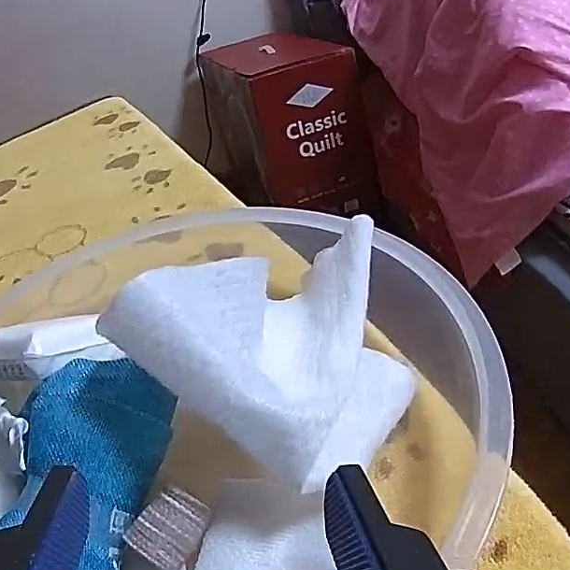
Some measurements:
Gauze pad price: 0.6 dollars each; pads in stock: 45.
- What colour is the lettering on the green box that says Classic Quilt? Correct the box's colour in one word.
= Red
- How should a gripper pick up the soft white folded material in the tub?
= Pinch a raised edge gently
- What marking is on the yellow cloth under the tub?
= Brown paw prints
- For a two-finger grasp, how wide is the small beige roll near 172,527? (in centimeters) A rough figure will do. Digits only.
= 2
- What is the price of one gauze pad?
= Each gauze pad costs 0.6 dollars.
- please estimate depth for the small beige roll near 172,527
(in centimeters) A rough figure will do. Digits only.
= 15
